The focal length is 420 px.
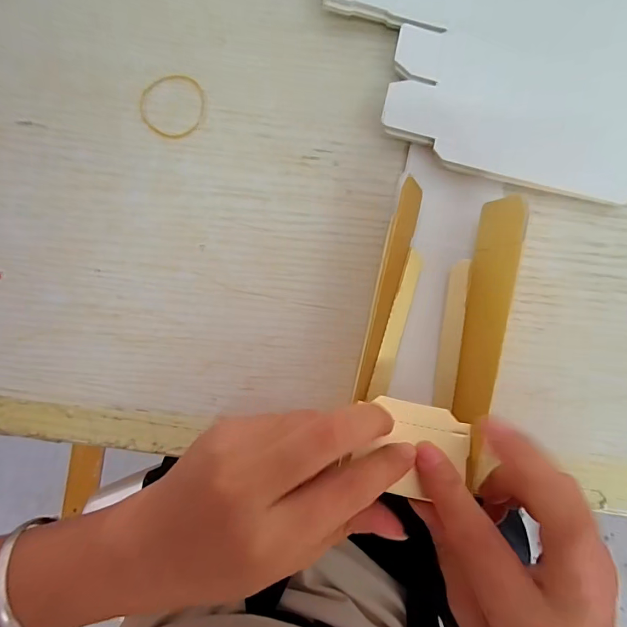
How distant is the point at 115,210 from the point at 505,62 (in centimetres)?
22.0

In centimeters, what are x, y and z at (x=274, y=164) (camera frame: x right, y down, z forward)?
(-2.1, -8.0, 22.2)

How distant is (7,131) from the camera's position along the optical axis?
22.8 centimetres

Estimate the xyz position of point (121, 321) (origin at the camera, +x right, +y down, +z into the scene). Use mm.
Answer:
(-100, 4, 218)

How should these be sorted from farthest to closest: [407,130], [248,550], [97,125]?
[97,125], [407,130], [248,550]

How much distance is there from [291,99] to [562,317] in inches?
7.14

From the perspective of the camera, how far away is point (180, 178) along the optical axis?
22.5 centimetres

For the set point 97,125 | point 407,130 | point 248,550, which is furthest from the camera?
point 97,125

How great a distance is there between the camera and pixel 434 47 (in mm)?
215

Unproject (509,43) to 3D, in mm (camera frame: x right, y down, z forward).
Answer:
(102, -140, 215)

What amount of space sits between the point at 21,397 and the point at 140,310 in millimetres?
76

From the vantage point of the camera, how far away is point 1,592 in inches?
7.38

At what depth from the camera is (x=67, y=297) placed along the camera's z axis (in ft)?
0.717

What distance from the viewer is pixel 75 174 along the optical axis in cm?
22.9

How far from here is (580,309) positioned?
0.209 metres

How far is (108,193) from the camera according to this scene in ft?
0.747

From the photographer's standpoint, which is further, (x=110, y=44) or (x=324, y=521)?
(x=110, y=44)

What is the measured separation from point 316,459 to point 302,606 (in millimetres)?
208

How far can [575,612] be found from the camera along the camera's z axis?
0.456 feet

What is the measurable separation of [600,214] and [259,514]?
8.56 inches

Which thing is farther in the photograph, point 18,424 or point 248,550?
point 18,424

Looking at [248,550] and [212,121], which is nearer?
[248,550]
